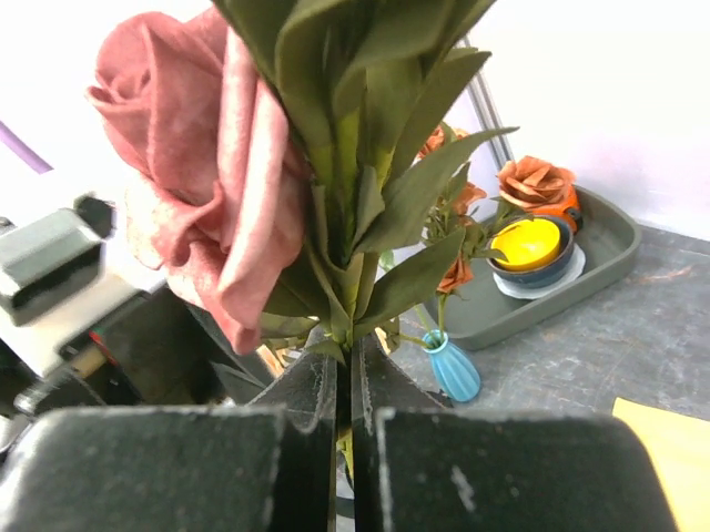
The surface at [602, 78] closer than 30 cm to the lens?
no
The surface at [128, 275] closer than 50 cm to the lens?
yes
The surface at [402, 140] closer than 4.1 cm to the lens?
no
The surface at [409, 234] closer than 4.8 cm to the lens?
no
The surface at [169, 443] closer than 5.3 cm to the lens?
yes
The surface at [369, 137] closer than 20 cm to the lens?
yes
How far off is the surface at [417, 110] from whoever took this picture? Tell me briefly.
About 9.4 cm from the camera.
